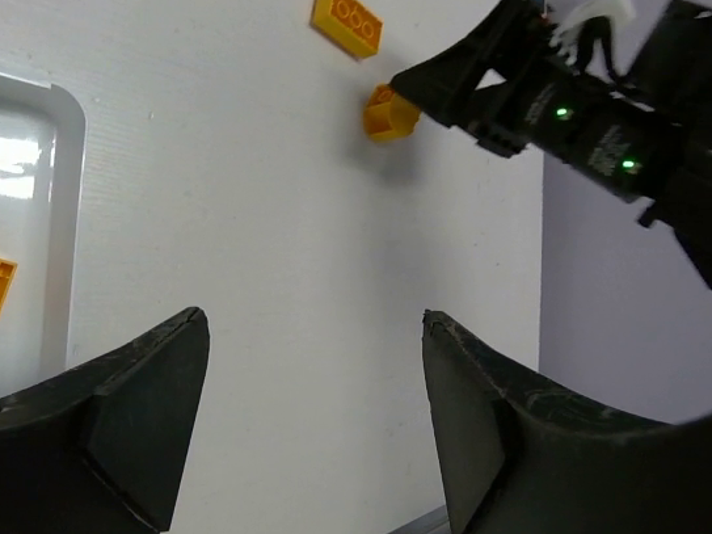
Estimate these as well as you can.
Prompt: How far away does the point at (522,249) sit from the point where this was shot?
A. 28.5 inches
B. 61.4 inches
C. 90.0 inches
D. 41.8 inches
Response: A

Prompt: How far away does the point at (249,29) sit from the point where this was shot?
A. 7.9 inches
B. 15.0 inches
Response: B

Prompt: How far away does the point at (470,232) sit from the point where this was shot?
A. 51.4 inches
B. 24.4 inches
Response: B

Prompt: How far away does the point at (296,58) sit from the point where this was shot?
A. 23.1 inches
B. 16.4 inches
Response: B

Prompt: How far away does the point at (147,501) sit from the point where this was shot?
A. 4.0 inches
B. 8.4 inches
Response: A

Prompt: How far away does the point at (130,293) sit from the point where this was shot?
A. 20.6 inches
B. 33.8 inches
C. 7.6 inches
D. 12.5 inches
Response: D

